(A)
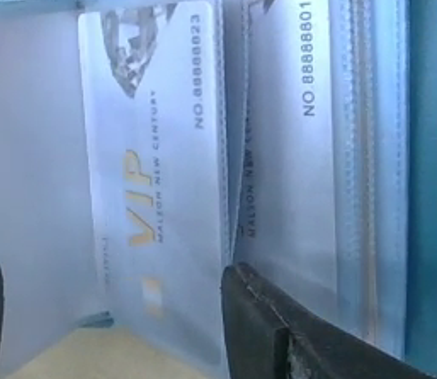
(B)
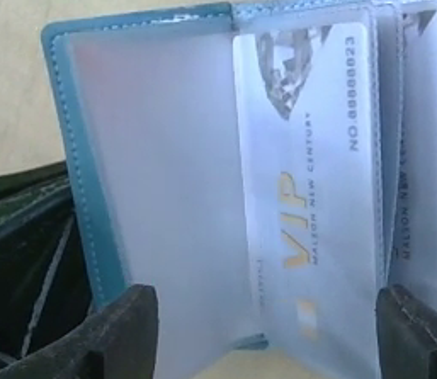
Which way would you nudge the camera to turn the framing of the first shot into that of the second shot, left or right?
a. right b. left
b
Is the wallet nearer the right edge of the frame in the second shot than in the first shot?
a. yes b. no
a
